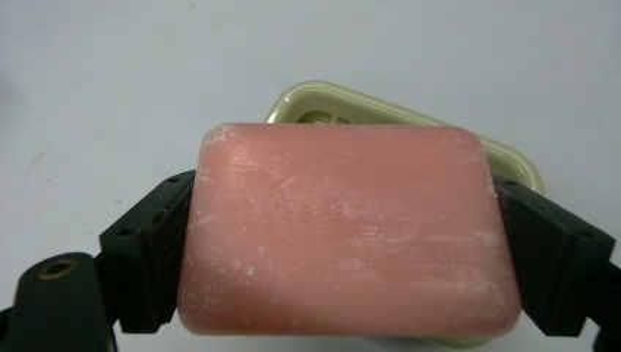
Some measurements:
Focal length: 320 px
Looking at this picture, how long is the pink soap (meters)?
0.071 m
If I'm looking through this camera, how far away is the pink soap (meters)?
0.068 m
Jaw opening for the pink soap (meters)?
0.047 m
